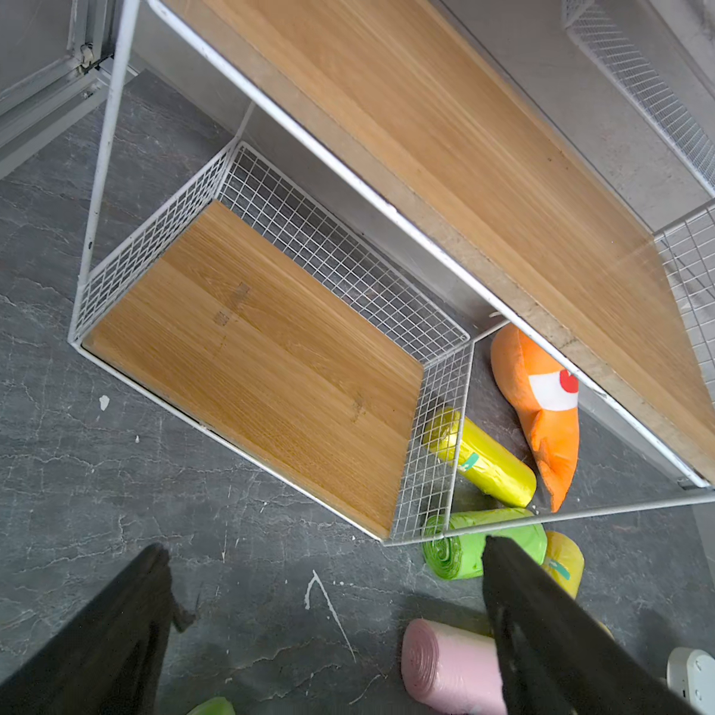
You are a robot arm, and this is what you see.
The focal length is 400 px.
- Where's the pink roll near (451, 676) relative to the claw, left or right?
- right
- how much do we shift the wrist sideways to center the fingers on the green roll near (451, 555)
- right: 10.8 cm
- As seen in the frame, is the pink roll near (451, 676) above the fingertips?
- no
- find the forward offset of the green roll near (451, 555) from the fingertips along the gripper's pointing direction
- 17.3 cm
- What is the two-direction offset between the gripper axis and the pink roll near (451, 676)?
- right: 9.1 cm and down: 25.6 cm
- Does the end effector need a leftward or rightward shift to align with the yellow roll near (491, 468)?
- right
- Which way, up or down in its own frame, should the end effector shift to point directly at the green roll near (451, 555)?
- down
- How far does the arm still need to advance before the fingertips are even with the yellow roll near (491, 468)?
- 25.9 cm
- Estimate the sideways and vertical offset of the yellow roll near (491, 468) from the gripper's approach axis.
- right: 17.2 cm and down: 21.5 cm
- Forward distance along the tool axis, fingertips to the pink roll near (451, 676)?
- 9.9 cm
